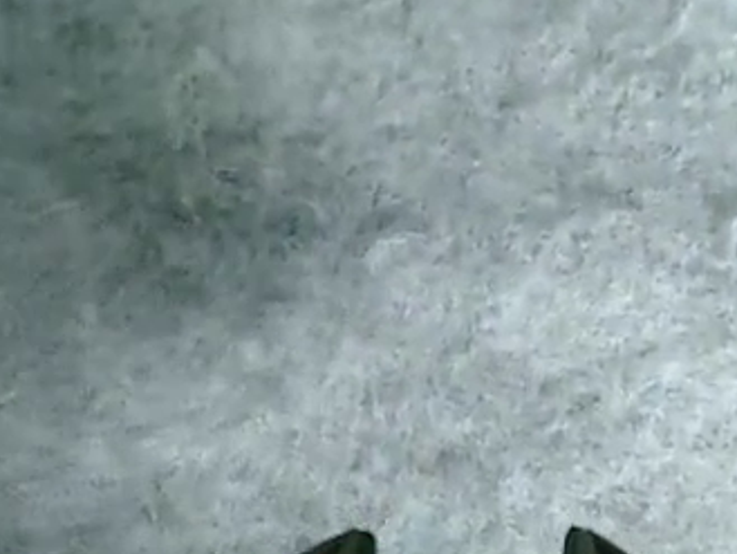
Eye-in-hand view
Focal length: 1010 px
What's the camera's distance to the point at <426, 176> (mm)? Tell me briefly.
Approximately 217 millimeters.
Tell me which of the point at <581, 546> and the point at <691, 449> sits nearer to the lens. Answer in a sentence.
That's the point at <581, 546>.
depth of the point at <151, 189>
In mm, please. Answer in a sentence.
It's about 222 millimeters away.
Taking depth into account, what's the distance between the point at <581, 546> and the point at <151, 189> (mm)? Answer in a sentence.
It's about 134 millimeters.
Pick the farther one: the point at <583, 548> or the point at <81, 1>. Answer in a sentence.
The point at <81, 1>, it's more distant.
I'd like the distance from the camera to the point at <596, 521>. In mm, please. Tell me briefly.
Roughly 207 millimeters.
